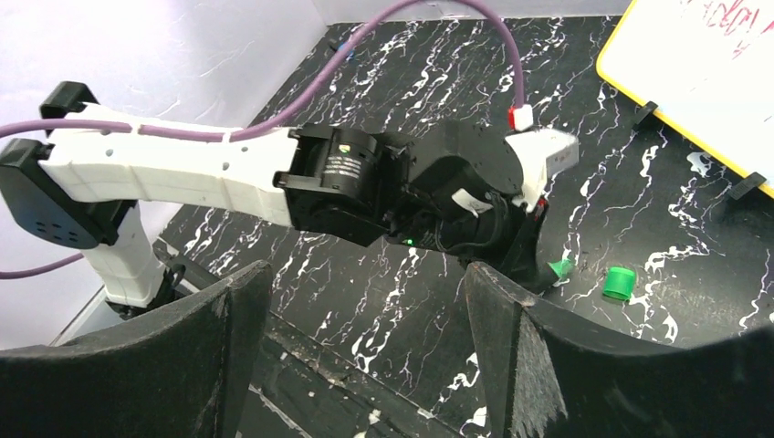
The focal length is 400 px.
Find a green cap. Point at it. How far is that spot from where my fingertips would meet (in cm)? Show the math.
Where the fingertips would meet: pixel (366, 270), depth ≈ 14.9 cm
Green cap: pixel (622, 277), depth ≈ 42.5 cm
Ahead = object depth - fingertip depth = 42.5 - 14.9 = 27.6 cm
Right of the fingertips ≈ 26.1 cm
Down from the fingertips ≈ 4.1 cm
Distance = √(ahead² + right² + down²) = √(27.6² + 26.1² + 4.1²) = 38.2 cm
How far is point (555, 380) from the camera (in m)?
0.072
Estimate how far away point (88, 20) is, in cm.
68.8
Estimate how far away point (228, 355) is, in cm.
10.8
